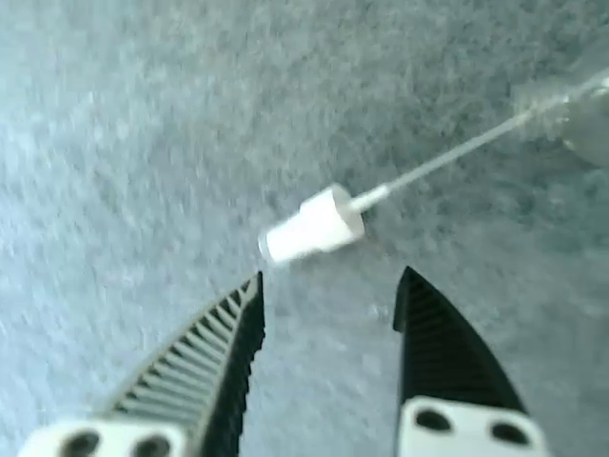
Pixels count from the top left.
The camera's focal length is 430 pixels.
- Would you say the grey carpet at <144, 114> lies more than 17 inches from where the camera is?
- no
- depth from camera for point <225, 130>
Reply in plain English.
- The depth is 8.3 inches.
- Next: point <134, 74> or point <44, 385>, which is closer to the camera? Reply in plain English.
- It's point <134, 74>.
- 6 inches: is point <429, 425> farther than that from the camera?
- no
